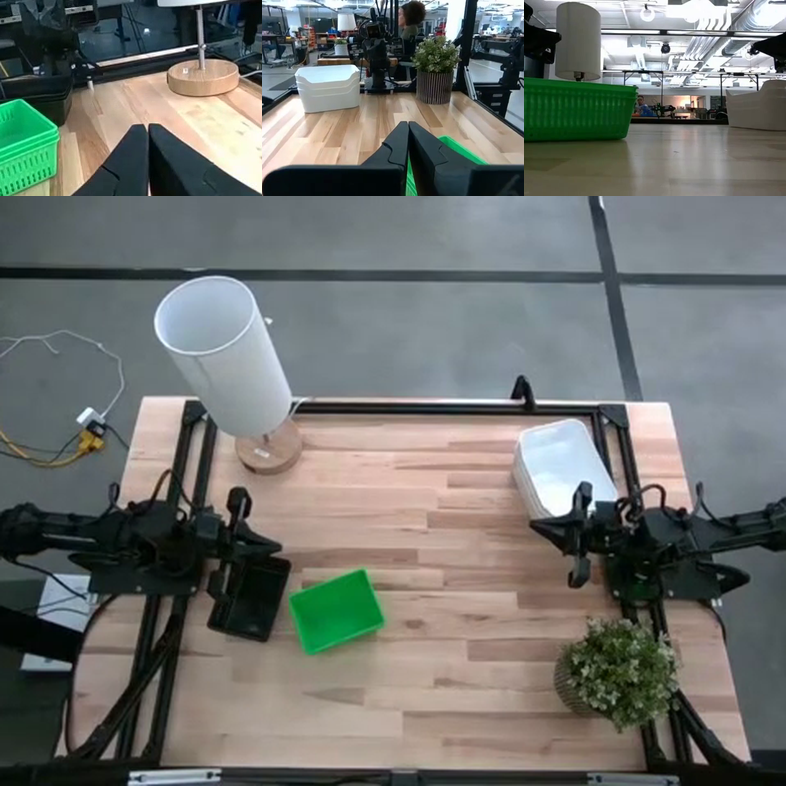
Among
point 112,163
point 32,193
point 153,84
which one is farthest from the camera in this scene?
point 153,84

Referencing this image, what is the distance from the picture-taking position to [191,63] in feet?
2.318

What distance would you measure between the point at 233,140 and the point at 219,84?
0.169 meters

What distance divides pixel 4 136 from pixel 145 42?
10.743 ft

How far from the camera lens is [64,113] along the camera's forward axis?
1.858 ft

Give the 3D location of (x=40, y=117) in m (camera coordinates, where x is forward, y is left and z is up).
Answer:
(0.450, 0.125, -0.027)

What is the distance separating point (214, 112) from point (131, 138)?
48.4 cm

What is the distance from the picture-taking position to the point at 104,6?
1.109m

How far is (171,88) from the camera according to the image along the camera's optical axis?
664 mm

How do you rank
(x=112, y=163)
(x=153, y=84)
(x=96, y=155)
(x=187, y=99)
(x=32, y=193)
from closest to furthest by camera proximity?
(x=112, y=163) < (x=32, y=193) < (x=96, y=155) < (x=187, y=99) < (x=153, y=84)

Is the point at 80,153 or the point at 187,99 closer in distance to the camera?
the point at 80,153

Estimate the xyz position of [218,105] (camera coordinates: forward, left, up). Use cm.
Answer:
(57.8, -15.1, -1.2)

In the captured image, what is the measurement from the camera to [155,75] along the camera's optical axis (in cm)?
76.5

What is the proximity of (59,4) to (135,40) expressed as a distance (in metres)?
3.169

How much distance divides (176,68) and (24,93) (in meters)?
0.314

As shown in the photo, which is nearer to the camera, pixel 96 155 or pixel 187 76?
pixel 96 155

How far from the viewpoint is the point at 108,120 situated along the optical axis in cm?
57.6

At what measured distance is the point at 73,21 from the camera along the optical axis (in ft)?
1.961

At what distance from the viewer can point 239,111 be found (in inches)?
21.41

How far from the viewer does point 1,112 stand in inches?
19.77

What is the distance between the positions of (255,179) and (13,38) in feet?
2.993

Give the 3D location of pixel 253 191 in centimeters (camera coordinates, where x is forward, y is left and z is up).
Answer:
(6.5, -2.4, -1.8)
